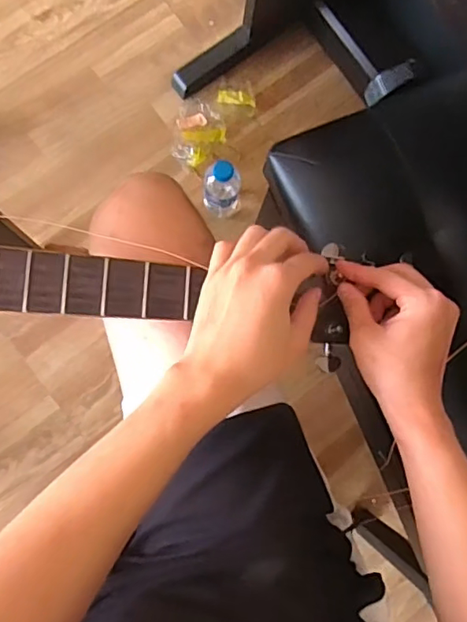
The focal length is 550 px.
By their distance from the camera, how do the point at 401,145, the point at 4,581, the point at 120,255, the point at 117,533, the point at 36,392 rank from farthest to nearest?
the point at 36,392, the point at 401,145, the point at 120,255, the point at 117,533, the point at 4,581

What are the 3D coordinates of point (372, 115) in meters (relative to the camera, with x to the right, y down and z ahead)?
(0.136, -0.191, 0.541)

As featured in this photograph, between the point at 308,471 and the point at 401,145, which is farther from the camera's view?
the point at 401,145

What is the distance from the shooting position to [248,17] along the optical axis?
0.952 meters

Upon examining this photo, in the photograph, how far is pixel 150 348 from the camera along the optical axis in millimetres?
501

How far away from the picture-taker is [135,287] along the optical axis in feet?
1.403

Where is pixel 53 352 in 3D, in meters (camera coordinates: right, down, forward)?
(-0.310, 0.072, 0.950)

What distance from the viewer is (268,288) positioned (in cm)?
37.3

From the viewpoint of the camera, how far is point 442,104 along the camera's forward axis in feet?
1.740

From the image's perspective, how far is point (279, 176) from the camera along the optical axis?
0.534 metres

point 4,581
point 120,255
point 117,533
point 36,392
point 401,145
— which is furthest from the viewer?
point 36,392

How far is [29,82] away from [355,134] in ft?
2.364

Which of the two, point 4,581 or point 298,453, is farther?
point 298,453

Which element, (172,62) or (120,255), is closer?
(120,255)

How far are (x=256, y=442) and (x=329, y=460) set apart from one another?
58.0 cm

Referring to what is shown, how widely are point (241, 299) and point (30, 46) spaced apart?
2.875ft

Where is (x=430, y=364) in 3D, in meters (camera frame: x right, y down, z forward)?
(0.144, 0.039, 0.394)

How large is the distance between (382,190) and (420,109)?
0.091m

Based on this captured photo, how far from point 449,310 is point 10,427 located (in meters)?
0.792

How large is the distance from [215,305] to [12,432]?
0.694 m

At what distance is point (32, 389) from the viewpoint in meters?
0.948

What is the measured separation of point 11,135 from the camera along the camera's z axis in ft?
3.314

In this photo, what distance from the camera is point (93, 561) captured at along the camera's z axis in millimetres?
315
